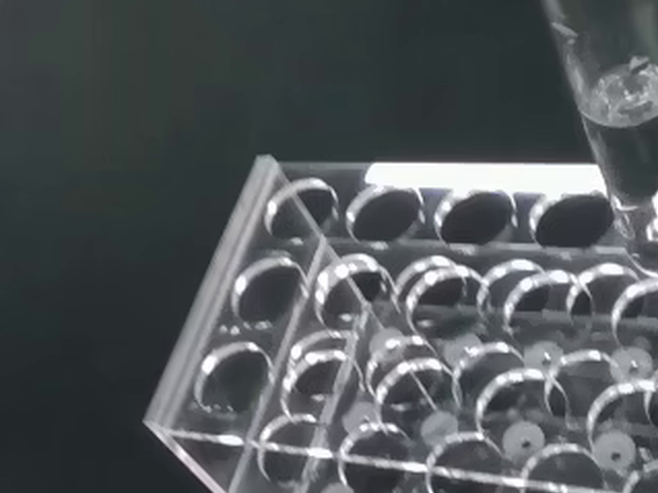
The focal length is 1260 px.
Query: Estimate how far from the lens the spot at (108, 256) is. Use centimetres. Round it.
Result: 44
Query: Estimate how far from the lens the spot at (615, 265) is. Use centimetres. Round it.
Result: 35
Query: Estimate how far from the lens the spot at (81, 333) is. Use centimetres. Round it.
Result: 42
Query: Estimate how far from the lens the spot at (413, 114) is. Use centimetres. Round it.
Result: 42
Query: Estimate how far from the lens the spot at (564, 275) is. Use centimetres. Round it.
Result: 35
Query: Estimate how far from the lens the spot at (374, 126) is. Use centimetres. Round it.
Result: 42
